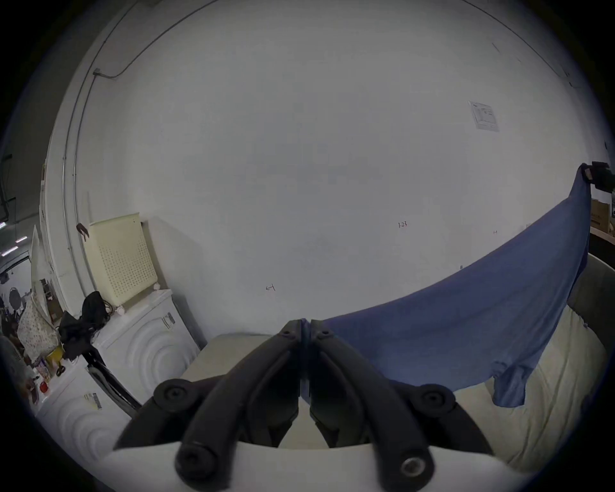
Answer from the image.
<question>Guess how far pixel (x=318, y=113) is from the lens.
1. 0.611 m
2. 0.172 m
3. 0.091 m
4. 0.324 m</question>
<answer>1</answer>
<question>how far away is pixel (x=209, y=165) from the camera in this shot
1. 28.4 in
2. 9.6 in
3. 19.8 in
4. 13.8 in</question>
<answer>1</answer>
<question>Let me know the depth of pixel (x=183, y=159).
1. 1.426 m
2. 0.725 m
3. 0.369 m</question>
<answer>2</answer>
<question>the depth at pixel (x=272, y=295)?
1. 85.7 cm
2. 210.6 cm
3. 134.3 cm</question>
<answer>1</answer>
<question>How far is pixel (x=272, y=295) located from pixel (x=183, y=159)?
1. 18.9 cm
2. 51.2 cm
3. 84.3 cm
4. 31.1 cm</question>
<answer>3</answer>
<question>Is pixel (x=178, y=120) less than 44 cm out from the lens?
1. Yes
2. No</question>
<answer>2</answer>
